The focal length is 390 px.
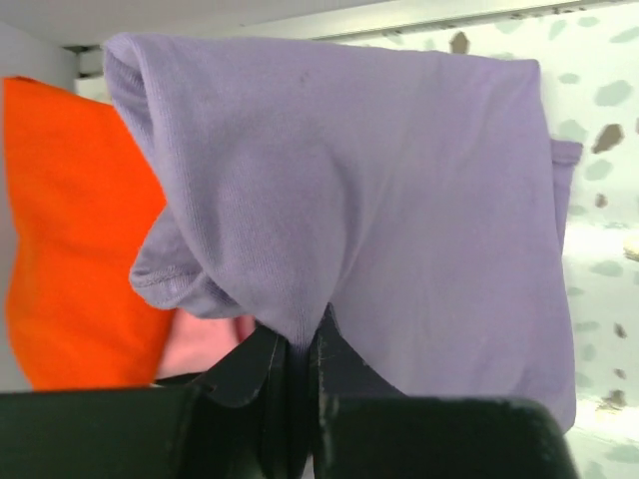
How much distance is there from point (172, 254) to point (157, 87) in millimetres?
58

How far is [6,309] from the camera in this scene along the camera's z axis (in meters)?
0.336

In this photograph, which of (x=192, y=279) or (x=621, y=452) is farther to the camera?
(x=192, y=279)

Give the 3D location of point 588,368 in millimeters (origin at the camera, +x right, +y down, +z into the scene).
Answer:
(169, 81, 248)

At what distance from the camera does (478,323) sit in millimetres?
248

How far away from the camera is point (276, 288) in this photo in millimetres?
107

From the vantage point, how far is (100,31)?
14.84 inches

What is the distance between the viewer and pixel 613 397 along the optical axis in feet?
0.797

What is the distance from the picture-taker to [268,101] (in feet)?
0.454

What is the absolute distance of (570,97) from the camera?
0.248 metres

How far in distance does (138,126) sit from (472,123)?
198 mm

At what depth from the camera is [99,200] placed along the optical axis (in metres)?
0.281

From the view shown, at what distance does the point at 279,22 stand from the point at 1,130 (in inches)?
9.37

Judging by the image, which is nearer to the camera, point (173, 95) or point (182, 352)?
point (173, 95)

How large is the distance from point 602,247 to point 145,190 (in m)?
0.303

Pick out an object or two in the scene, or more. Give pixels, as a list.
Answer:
- cloth (379, 200)

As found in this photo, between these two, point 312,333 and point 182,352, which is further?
point 182,352

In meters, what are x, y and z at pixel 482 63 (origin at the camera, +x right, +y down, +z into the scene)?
(0.102, -0.116, 0.250)
